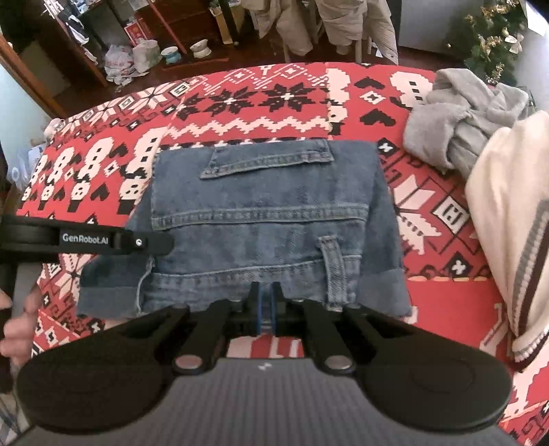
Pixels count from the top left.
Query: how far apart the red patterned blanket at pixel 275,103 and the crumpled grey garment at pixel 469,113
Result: roughly 23.9 cm
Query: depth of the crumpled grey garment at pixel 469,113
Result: roughly 18.0 cm
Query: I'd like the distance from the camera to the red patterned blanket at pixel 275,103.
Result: roughly 30.7 cm
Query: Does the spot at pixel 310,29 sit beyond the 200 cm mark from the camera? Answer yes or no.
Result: no
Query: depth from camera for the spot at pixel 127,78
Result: roughly 150.9 cm
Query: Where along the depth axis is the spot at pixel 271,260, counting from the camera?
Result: roughly 19.1 cm
